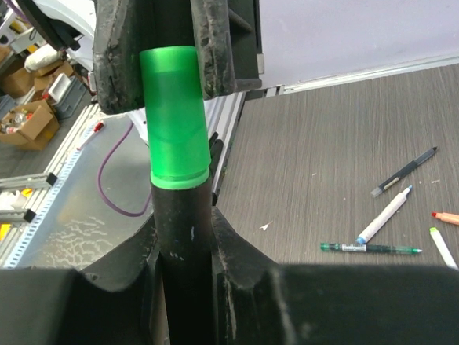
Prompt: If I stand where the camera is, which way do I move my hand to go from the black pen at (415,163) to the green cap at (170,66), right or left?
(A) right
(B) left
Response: B

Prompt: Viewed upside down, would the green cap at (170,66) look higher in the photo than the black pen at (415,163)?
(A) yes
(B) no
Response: B

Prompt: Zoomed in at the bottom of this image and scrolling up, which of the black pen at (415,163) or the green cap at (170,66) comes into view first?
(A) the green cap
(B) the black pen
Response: B

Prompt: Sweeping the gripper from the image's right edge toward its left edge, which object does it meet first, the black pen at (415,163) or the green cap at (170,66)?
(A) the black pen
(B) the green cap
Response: A

